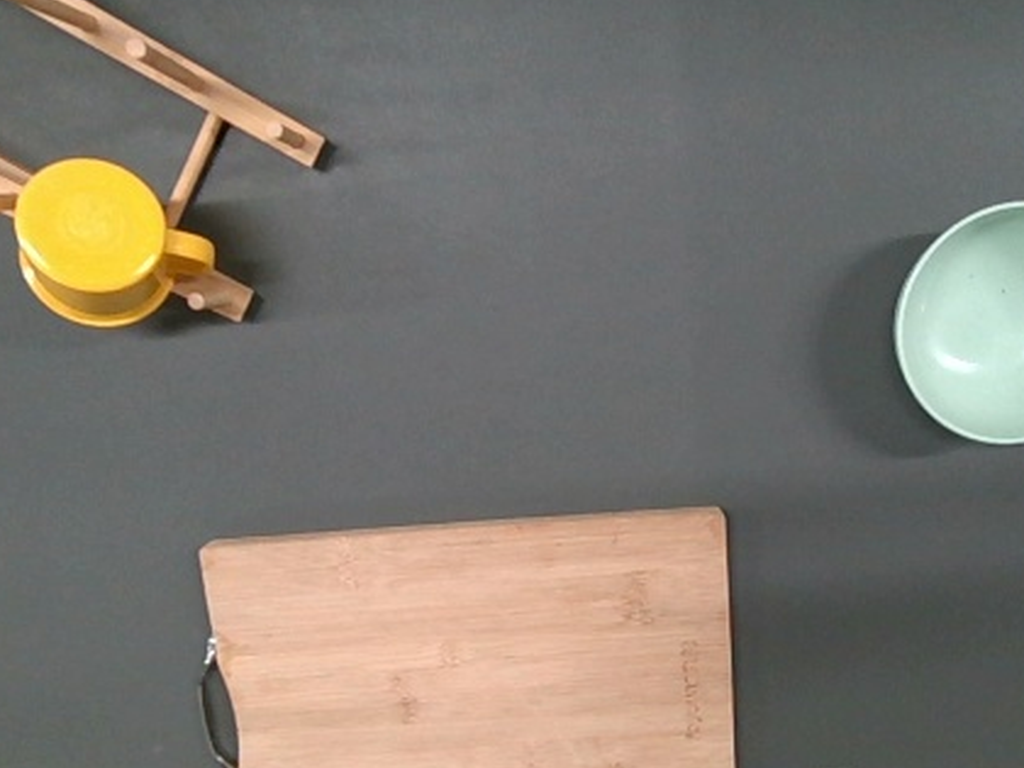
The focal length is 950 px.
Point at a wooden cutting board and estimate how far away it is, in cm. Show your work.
Pixel: (491, 693)
Edge pixels: (235, 711), (729, 678)
Apparent size = sqrt((729 - 235)^2 + (711 - 678)^2) = 495 px
True size: about 32.3 cm
Depth = focal length * true size / apparent size = 950 * 32.3 / 495 = 62.0 cm
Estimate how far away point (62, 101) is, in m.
0.543
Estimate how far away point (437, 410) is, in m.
0.586
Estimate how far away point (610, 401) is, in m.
0.585
